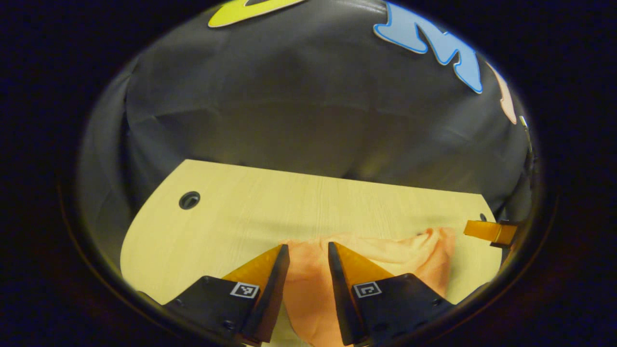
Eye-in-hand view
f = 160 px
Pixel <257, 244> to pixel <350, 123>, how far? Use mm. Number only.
313

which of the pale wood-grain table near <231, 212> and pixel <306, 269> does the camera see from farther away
pale wood-grain table near <231, 212>

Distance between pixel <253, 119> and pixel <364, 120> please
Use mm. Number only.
235

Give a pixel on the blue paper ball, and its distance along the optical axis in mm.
Blue paper ball not visible.

